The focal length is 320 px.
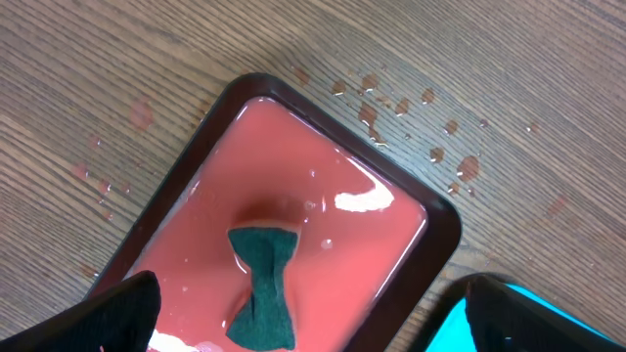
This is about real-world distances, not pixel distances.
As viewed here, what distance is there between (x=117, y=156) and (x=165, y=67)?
2.98 inches

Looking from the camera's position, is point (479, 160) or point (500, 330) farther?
point (479, 160)

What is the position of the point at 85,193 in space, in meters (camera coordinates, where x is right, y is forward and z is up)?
(-0.171, 0.236, -0.012)

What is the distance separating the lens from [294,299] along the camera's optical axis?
0.250 m

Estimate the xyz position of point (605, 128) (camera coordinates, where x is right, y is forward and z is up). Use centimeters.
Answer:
(24.9, 26.8, 4.2)

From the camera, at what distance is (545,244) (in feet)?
0.884

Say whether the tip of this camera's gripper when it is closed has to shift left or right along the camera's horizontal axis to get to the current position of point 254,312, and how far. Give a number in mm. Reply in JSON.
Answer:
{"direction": "left", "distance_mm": 40}

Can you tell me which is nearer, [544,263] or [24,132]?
[24,132]

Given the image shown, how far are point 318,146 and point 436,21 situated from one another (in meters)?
0.138

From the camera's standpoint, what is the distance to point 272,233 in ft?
0.706

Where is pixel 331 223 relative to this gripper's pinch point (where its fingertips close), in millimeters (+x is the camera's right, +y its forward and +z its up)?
(14, 153, -2)

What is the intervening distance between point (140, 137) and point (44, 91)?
0.075 meters

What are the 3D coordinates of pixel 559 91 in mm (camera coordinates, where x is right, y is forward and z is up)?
(205, 263, 72)

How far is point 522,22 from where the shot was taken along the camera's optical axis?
0.257 meters

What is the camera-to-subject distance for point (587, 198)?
0.270 metres

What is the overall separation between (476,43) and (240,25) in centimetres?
18.8

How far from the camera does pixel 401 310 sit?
0.228 meters

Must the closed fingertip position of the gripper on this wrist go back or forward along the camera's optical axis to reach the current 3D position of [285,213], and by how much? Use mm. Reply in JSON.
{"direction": "forward", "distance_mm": 150}

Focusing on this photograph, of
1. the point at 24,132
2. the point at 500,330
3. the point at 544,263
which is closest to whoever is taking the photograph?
the point at 500,330

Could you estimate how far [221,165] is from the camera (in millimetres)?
238

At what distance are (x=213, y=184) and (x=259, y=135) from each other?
5.0 cm

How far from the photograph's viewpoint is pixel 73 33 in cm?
23.0

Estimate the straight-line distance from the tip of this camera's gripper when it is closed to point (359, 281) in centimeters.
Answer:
16.9

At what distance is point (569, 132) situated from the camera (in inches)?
10.45

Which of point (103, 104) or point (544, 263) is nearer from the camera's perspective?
point (103, 104)

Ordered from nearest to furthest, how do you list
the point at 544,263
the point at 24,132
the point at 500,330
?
the point at 500,330 < the point at 24,132 < the point at 544,263

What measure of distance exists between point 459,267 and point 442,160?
90mm
